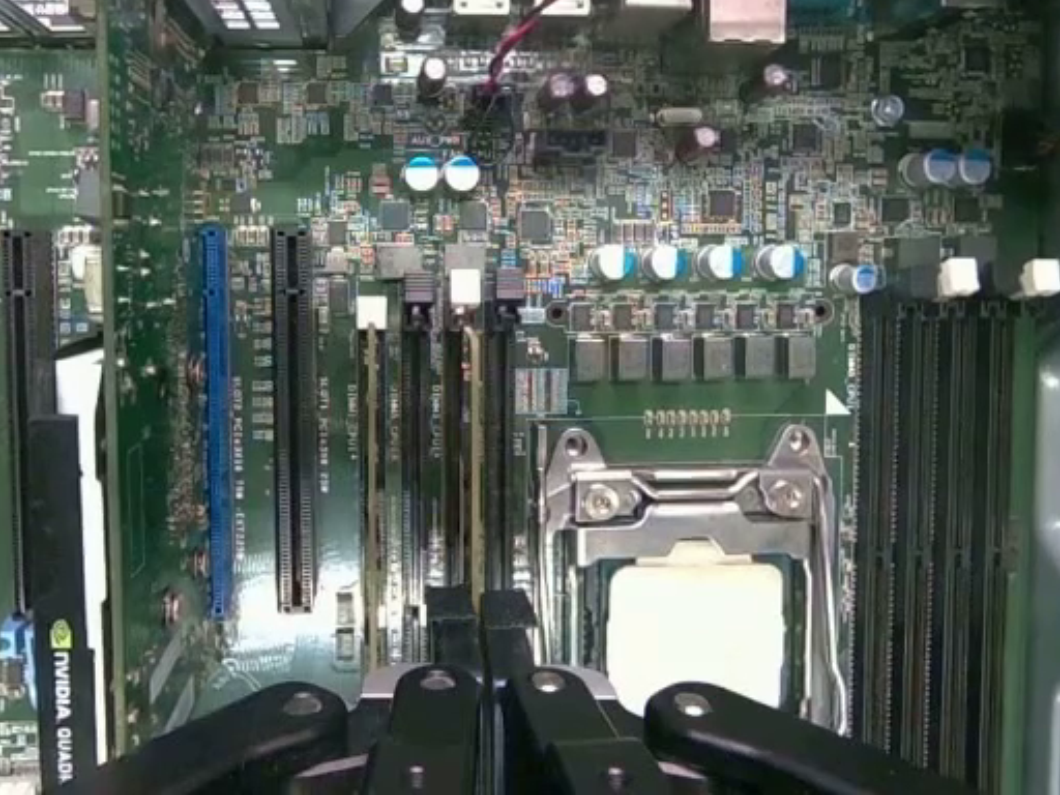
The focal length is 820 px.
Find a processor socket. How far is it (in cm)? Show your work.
Position in the image: (698, 589)
Edges: (538, 579), (832, 577)
Size in the image = sqrt((832 - 538)^2 + (579 - 577)^2) = 294 px
Physical size: about 7.3 cm
Depth = focal length * physical size / size in the image = 820 * 7.3 / 294 = 20.4 cm
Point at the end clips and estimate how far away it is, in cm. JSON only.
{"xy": [464, 288], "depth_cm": 18.0}
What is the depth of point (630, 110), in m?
0.199
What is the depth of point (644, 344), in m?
0.196
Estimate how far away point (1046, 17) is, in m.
0.202
